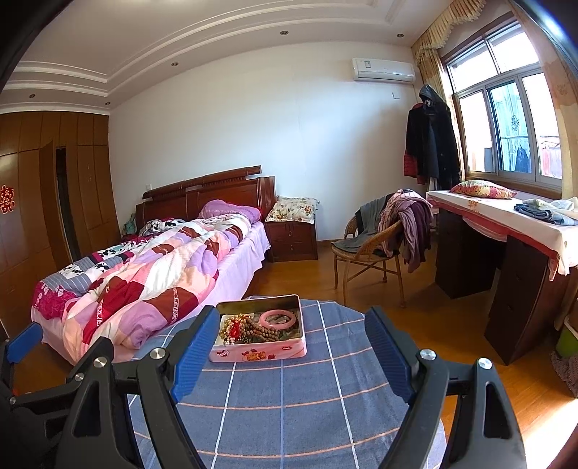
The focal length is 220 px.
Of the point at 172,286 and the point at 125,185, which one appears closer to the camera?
the point at 172,286

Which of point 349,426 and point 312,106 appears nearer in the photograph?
point 349,426

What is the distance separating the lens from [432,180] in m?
1.766

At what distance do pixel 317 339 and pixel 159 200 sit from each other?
2.903 m

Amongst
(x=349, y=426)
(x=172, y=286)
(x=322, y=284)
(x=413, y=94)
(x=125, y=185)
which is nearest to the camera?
(x=349, y=426)

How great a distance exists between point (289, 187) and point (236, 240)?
114.9cm

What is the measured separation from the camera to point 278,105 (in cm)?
223.1

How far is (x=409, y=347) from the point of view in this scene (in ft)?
0.261

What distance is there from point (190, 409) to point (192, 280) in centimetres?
70.1

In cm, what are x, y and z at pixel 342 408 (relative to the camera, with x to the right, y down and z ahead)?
(7.4, 23.5, 25.6)

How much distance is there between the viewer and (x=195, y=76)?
7.067ft

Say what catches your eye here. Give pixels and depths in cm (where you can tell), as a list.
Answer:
- dark desk (505, 252)
- blue checked cloth (289, 397): 29.5 cm
- open pink tin (258, 353): 37.4 cm
- patchwork quilt (144, 274): 90.4 cm
- pink bangle (278, 319)

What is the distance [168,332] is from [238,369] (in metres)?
0.220

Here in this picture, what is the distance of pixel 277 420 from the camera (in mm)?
253

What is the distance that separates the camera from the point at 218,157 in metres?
2.458

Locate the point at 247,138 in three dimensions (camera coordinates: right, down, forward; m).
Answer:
(-0.526, -1.304, 2.370)

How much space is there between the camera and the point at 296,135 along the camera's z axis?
231.8 cm

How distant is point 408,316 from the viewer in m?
1.271
